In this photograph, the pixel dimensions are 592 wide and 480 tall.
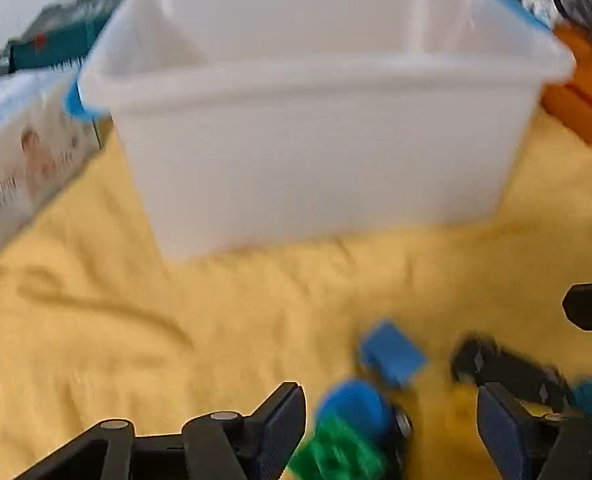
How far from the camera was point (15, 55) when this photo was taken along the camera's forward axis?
52.0cm

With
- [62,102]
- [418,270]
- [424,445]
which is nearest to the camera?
[424,445]

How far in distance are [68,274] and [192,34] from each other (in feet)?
0.668

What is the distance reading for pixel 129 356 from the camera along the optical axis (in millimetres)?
264

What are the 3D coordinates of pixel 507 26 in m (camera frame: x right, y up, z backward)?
(0.139, 0.151, -0.301)

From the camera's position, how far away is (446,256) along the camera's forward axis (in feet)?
1.017

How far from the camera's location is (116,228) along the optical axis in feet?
1.142

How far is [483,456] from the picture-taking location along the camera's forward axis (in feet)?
0.698

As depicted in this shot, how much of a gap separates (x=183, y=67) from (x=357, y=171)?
0.616 feet

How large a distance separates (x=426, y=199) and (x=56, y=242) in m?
0.261

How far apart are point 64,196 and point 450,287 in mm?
305

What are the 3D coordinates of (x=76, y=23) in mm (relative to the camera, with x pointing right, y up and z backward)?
(-274, 260, -524)

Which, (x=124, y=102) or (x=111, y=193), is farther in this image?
(x=111, y=193)

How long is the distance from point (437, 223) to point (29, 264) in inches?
11.52

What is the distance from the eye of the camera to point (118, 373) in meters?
0.257

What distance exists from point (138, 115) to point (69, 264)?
132 mm

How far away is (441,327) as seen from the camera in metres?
0.271

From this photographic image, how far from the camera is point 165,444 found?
0.302 ft

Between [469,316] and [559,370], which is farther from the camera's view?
[469,316]

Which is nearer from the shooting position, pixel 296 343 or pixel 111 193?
pixel 296 343

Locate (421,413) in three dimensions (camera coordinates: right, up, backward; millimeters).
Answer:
(61, -87, -235)

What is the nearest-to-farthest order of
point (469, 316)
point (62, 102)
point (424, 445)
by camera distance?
point (424, 445)
point (469, 316)
point (62, 102)

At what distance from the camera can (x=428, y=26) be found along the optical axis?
0.384 metres
